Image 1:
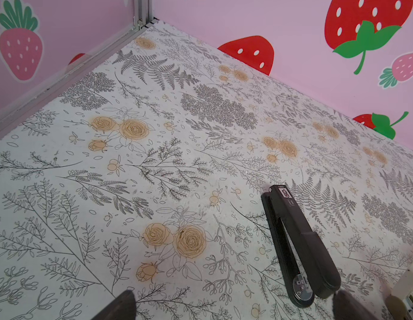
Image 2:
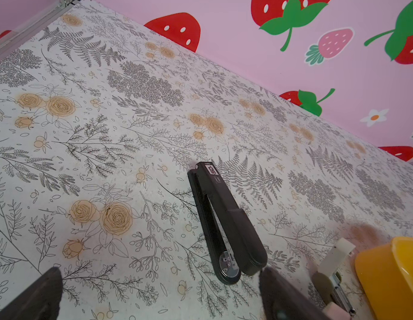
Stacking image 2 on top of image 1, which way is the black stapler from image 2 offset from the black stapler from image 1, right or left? left
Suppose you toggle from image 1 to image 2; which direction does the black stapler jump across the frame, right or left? left
